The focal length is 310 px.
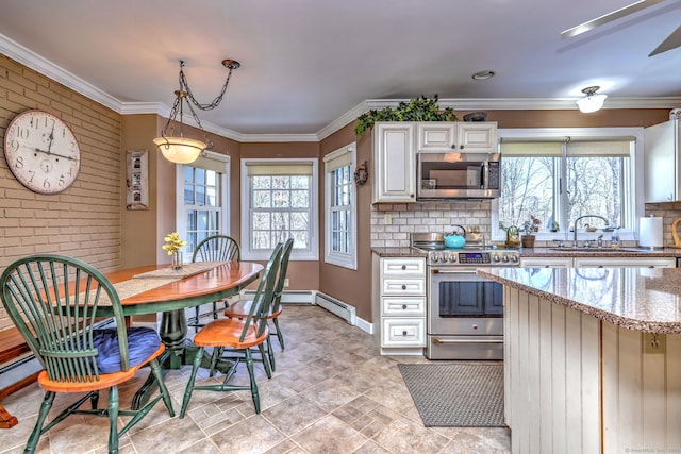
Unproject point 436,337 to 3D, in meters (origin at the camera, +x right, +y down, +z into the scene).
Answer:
(0.82, 0.94, 2.63)

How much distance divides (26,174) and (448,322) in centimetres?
351

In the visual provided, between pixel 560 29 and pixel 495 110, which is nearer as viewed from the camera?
pixel 560 29

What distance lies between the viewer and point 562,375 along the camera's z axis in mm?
1176

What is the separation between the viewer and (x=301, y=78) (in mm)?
2752

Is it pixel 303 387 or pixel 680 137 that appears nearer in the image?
pixel 303 387

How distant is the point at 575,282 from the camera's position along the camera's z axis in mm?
1227

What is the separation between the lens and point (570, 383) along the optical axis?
1.13 metres

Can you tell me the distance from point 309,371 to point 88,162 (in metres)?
2.81

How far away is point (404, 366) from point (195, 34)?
114 inches

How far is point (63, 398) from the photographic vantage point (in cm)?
206

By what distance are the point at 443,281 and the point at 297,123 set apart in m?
2.62

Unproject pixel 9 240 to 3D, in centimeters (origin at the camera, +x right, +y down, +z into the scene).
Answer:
(-242, 10, 227)

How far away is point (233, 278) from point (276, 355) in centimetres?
94

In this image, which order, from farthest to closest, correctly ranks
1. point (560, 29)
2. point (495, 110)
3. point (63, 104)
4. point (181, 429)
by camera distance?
1. point (495, 110)
2. point (63, 104)
3. point (560, 29)
4. point (181, 429)

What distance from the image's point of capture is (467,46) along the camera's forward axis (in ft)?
7.47

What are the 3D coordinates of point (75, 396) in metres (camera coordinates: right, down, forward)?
(-1.80, 1.15, 2.11)

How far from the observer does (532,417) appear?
4.45 ft

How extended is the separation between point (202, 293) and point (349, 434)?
1.13m

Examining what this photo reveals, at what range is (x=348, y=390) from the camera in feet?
7.02

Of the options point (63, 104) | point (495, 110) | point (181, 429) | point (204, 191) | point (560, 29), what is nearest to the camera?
point (181, 429)

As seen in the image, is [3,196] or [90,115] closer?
[3,196]

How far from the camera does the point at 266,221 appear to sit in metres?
4.48
